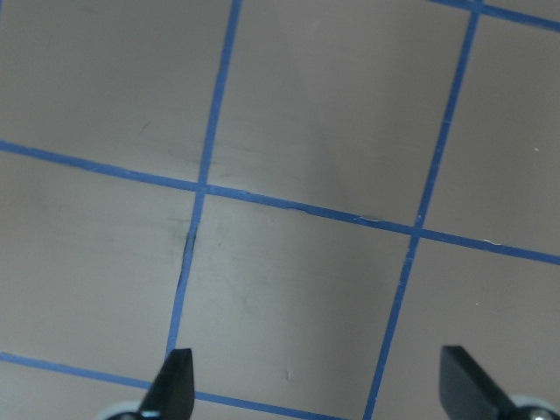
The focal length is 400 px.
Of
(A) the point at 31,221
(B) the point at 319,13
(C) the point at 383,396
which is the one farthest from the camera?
(C) the point at 383,396

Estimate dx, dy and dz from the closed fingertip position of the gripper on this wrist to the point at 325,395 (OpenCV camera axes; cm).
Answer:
(3.6, 15.8, 31.1)

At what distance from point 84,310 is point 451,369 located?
430 mm

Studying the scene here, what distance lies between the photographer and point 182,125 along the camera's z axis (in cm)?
42.8

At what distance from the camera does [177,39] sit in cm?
41.6

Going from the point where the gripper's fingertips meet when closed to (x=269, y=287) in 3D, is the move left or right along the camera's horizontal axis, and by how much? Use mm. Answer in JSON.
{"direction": "left", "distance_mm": 28}

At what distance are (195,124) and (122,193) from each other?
11.0 centimetres

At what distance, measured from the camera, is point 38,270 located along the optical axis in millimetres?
449

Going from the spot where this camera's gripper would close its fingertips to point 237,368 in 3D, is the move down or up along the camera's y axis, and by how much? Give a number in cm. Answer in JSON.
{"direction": "down", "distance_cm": 12.5}

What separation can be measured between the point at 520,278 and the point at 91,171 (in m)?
0.487

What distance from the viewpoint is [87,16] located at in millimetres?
412

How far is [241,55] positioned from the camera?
1.373ft

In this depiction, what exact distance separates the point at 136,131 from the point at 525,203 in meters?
0.427

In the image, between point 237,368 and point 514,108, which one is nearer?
point 514,108

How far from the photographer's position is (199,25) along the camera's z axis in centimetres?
41.4

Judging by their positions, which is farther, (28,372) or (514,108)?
(28,372)

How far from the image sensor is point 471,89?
424mm

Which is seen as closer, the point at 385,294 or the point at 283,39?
the point at 283,39

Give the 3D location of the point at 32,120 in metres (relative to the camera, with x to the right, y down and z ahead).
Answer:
(-0.265, -0.094, 0.427)

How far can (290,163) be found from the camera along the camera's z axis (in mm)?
434

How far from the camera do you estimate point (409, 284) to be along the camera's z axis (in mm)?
454

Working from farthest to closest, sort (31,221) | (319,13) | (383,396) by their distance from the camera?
(383,396) > (31,221) > (319,13)

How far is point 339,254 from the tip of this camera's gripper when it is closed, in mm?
292

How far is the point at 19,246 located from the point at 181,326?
0.653 feet

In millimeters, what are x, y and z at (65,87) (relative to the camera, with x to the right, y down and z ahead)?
(-229, -127, 422)

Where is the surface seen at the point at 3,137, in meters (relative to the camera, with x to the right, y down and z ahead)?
(-0.299, -0.076, 0.429)

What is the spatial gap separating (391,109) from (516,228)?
192mm
